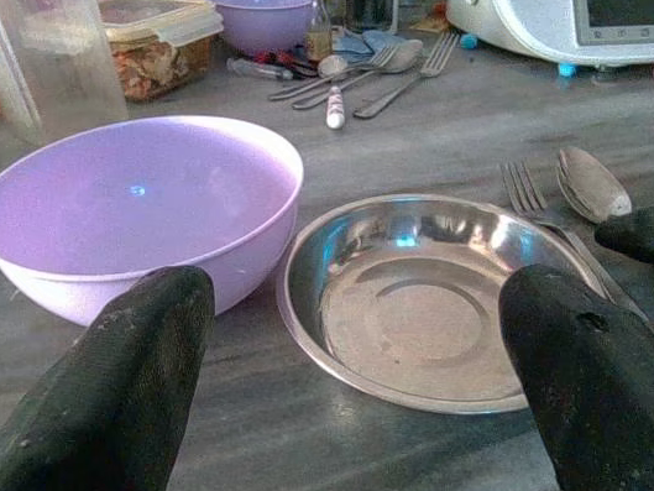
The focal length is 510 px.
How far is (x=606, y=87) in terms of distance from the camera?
0.487 meters

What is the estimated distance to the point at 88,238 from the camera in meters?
0.245

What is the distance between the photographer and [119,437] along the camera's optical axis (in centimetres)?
6.0

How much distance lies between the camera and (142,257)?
0.251 m

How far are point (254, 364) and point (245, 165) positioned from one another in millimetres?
107

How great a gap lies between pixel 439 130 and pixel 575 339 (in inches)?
13.97

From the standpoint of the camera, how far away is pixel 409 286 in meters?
0.247

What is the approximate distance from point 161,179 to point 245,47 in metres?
0.321

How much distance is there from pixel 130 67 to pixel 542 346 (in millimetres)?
449

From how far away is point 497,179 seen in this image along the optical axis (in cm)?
34.0

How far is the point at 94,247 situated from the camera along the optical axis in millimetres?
244

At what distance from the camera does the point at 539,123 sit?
1.375 feet

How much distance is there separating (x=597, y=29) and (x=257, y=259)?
1.516 feet

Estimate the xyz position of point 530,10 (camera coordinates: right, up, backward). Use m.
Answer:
(0.197, 0.227, -0.485)

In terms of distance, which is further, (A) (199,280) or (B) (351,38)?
(B) (351,38)

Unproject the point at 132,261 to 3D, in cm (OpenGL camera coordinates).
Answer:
(-9.8, -0.8, -24.9)

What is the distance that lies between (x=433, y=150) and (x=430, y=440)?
24.5 cm

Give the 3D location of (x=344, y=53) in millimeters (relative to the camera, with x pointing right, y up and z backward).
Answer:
(19, 214, -560)

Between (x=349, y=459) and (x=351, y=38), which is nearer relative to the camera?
(x=349, y=459)

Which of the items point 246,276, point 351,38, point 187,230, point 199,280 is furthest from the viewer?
point 351,38

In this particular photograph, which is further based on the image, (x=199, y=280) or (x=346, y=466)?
(x=346, y=466)

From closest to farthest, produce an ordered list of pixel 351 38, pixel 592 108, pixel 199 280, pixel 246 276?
1. pixel 199 280
2. pixel 246 276
3. pixel 592 108
4. pixel 351 38

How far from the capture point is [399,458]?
18.1 cm
